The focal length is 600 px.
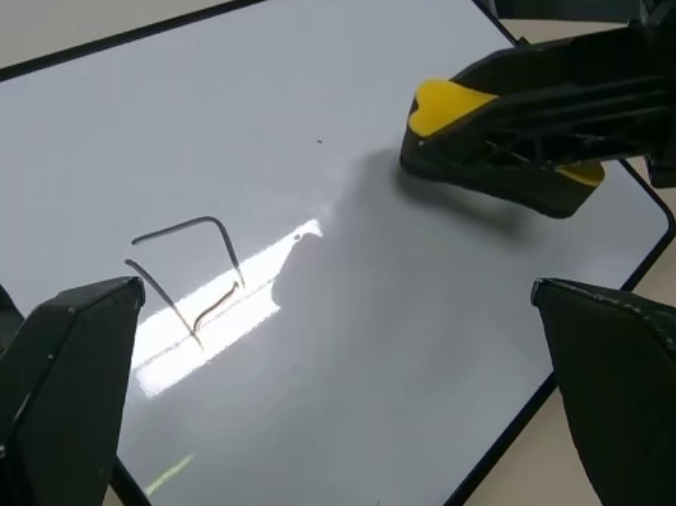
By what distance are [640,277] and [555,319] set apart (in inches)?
7.32

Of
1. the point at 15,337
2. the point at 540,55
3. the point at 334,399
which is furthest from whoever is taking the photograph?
the point at 540,55

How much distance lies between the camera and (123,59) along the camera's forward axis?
209 millimetres

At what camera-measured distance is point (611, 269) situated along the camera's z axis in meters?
0.26

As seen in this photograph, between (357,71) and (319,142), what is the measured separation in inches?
1.79

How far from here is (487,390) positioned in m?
0.21

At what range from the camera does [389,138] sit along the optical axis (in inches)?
9.56

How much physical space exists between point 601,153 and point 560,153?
11mm

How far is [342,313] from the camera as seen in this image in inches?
7.85

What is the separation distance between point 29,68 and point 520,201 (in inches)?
6.86

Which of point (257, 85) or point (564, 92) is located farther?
point (257, 85)

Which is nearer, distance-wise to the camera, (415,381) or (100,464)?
(100,464)

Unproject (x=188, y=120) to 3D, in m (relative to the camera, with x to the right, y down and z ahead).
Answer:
(-0.053, -0.047, 0.209)

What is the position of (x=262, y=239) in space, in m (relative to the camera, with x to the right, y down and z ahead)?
(-0.025, -0.004, 0.200)

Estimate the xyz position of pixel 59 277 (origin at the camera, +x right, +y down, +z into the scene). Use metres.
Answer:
(-0.080, 0.007, 0.167)

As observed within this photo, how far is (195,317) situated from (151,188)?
4.6cm

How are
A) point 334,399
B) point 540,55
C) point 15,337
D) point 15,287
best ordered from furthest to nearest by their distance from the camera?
point 540,55 > point 334,399 > point 15,287 > point 15,337

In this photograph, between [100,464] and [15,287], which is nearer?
[100,464]

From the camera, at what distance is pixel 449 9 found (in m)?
0.30

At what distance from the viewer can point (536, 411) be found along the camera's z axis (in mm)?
210

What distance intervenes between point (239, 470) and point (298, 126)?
0.13 metres

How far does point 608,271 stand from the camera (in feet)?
0.85

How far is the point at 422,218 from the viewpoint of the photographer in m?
0.23
